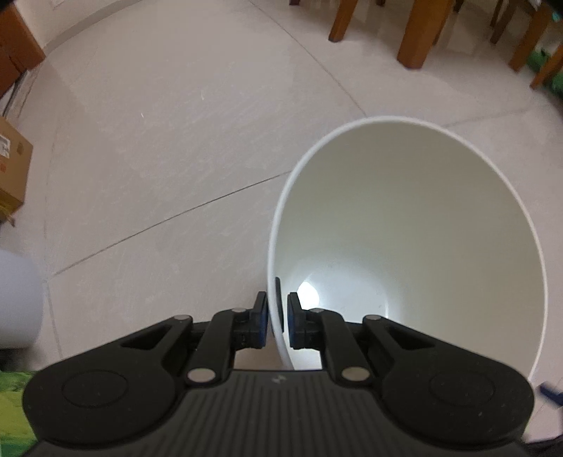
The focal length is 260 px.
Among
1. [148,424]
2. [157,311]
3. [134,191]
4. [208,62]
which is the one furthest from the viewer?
[208,62]

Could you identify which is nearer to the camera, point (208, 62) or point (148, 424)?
point (148, 424)

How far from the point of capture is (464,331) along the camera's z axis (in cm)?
19.4

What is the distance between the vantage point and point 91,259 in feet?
1.35

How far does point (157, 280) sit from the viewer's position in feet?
1.33

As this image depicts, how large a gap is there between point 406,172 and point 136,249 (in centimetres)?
43.6

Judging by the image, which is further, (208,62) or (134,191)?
(208,62)

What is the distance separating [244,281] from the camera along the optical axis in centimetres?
41.1

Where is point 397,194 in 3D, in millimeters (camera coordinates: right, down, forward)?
(101, -40, 208)

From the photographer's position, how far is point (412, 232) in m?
0.23

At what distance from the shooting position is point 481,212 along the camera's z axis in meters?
0.18

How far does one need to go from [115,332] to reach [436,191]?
510 millimetres

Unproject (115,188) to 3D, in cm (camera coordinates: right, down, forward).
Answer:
(-34.4, -10.6, 45.6)

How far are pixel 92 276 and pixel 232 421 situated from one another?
0.50 meters

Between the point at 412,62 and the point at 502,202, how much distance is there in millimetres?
680

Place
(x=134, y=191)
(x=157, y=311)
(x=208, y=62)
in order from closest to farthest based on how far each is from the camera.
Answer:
(x=157, y=311)
(x=134, y=191)
(x=208, y=62)

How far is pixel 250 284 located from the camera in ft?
1.34

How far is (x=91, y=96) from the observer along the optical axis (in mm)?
549

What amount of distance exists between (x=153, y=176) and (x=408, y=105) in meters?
0.62

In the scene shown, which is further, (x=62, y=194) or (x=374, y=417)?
(x=62, y=194)

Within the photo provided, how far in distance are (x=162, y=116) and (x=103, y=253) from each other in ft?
1.10

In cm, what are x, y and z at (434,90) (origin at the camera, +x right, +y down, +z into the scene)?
(45.1, -44.0, 57.0)

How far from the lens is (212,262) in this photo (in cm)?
41.9
